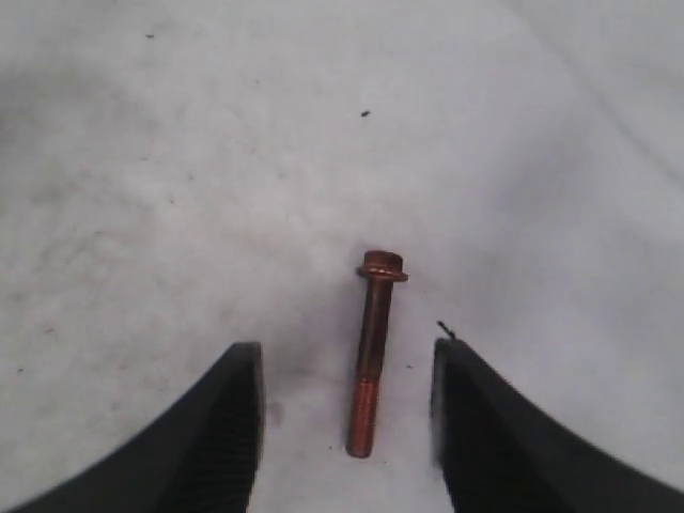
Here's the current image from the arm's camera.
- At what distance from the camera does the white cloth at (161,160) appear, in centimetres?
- Around 21.2 cm.
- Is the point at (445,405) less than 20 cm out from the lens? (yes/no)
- Yes.
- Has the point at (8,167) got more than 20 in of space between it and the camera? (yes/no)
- No.
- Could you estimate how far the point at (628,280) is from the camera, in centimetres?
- Looks like 25.5 cm.
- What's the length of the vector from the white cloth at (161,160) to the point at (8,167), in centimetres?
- About 5.3 cm, straight-line.
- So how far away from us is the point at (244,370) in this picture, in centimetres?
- I'd estimate 10.0 cm.
